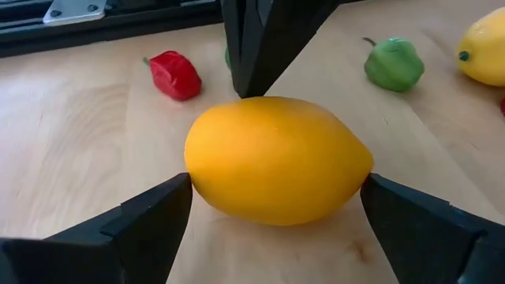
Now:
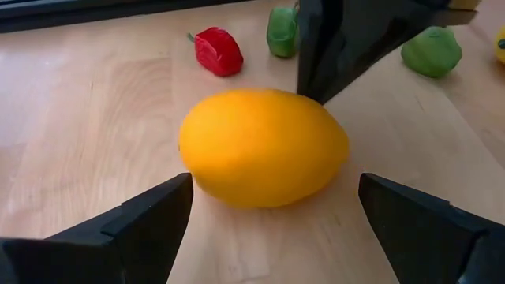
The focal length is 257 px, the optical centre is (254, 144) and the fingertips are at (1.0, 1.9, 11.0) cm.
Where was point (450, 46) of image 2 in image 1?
[411, 60]
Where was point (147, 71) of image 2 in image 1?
[102, 98]
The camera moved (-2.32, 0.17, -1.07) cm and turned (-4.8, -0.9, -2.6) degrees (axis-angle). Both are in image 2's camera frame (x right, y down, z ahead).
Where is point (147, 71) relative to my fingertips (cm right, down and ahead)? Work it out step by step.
Same point in image 1: (102, 98)
Lens distortion: small
Corrected for the turn = (102, 98) rotated by (4.8, 0.9, 2.6) degrees = (107, 69)
Disparity in x = 107 - 147 = -40 px
Pixels from centre = 107 - 254 = -147 px
Depth = (focal length * move right - pixels from centre * move ahead) / disparity = (257 * (-2.32) - (-147) * (-1.07)) / (-40) = (-596.24 - 157.29) / (-40) = -753.53 / (-40) = 18.8 cm
Right of the camera = (x - centre x) * depth / focal length = (147 - 254) * 18.8 / 257 = -7.8 cm
Down from the camera = (y - centre y) * depth / focal length = (71 - 144) * 18.8 / 257 = -5.3 cm
Offset = (right, down, depth) - fingertips = (-7.8, -5.3, 18.8) - (1.0, 1.9, 11.0) = (-8.8, -7.2, 7.8) cm
Would the fingertips close on that exact spot? no
